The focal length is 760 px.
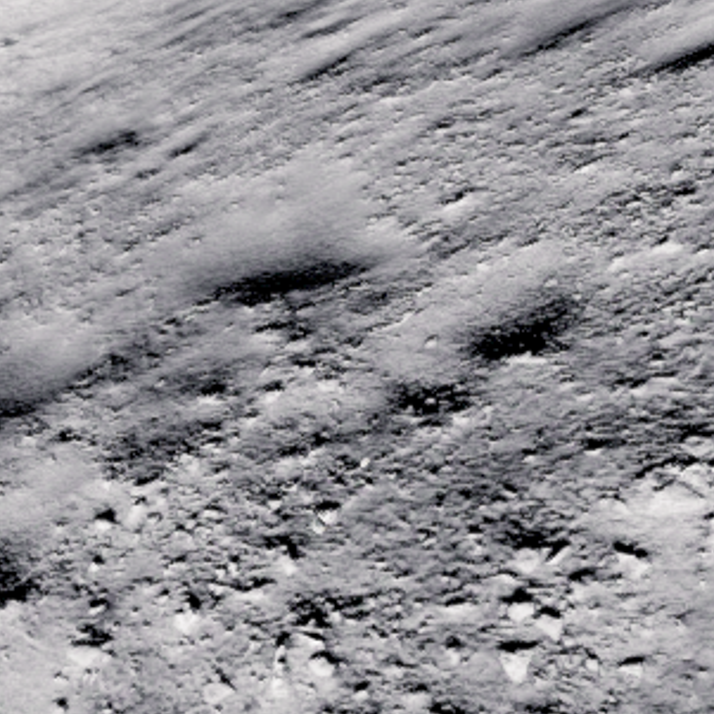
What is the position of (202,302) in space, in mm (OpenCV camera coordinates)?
(-833, -299, 4023)

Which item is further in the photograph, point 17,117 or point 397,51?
point 17,117

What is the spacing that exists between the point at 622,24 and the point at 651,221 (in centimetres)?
199

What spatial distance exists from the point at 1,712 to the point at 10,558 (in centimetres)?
66

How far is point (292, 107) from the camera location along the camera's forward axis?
229 inches

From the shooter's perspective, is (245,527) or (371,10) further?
(371,10)

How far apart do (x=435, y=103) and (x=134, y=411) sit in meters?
2.69

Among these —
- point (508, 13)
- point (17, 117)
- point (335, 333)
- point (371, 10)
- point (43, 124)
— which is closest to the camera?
point (335, 333)

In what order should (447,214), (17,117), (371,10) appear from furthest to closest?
(17,117) → (371,10) → (447,214)

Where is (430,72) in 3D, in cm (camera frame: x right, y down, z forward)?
(50, -196, 514)

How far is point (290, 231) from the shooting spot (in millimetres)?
4228

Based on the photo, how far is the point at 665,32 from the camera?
418cm

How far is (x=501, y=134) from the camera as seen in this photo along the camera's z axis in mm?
4074

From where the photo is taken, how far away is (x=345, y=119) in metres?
5.13

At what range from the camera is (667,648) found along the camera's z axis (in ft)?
6.53

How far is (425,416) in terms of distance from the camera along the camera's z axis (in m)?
2.79

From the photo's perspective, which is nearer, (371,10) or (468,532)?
(468,532)

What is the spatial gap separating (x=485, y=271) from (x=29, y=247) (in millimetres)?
4053

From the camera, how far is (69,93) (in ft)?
31.2

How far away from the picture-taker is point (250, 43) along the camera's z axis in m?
7.70

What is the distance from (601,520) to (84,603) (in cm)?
169

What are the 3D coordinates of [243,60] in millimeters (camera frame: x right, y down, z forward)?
(-1143, -3041, 7347)

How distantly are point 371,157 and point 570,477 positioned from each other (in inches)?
104
